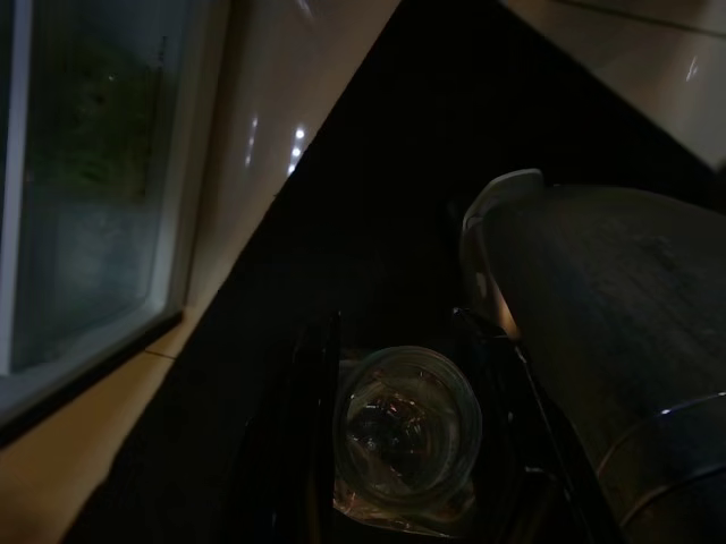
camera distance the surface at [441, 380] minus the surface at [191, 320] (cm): -55.2
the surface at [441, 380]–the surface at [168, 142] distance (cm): 57.0
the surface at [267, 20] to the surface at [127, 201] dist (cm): 27.6
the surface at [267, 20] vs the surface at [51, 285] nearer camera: surface at [51, 285]
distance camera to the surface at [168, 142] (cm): 56.5
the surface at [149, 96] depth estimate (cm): 51.6
